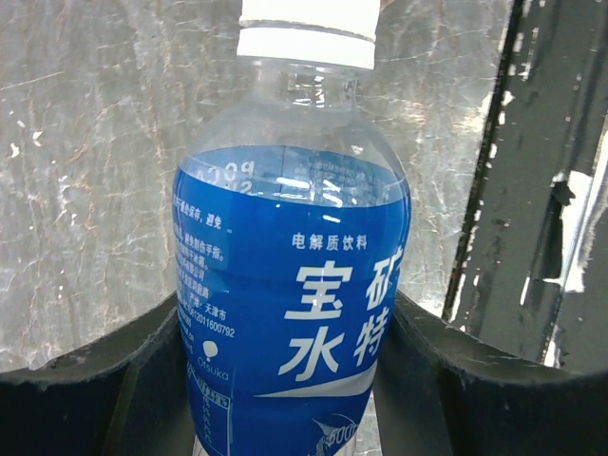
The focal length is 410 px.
From the camera's point of view, is the point at <598, 237> more than 50 centimetres away?
No.
Estimate, in the real 3D scene, the distance from the point at <342, 43> to the point at <338, 166>. Tell me briefly.
Estimated: 2.5 centimetres.
depth from camera for the point at <536, 319>
Answer in a sentence.
It's roughly 26.0 centimetres from the lens.
